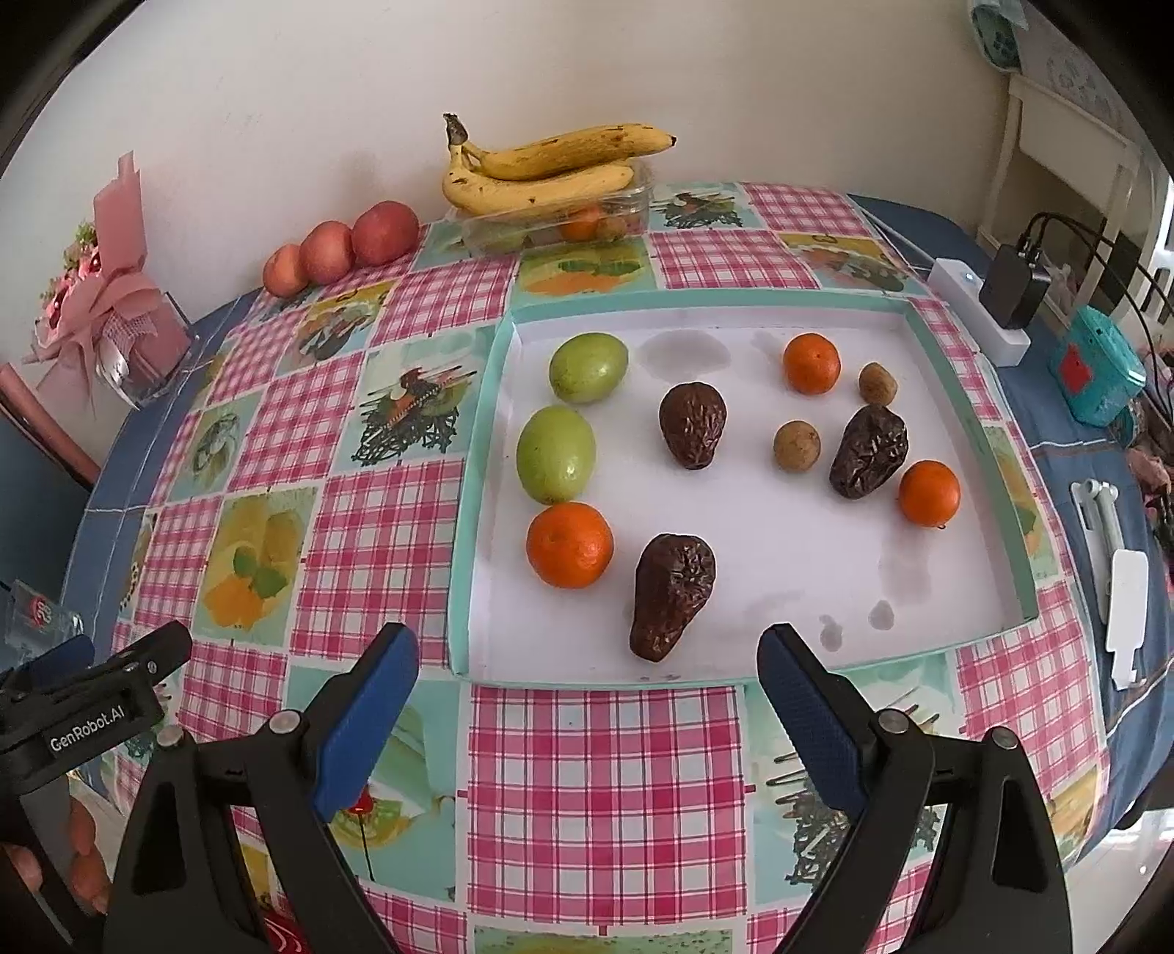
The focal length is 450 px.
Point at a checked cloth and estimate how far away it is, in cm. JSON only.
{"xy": [602, 764], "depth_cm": 16.8}
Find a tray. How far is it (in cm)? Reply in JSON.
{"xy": [470, 514], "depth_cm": 21.2}
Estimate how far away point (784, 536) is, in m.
0.201
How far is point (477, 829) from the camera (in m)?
0.157
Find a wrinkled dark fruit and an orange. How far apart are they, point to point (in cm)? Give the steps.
Wrinkled dark fruit: at (672, 595), depth ≈ 17.3 cm
Orange: at (569, 545), depth ≈ 18.5 cm
Offset in the image plane ≈ 4.5 cm
Depth offset = 18.5 - 17.3 = 1.2 cm
Total distance = √(offset in the image plane² + depth offset²) = √(4.5² + 1.2²) = 4.7 cm
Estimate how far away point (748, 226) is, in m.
0.348
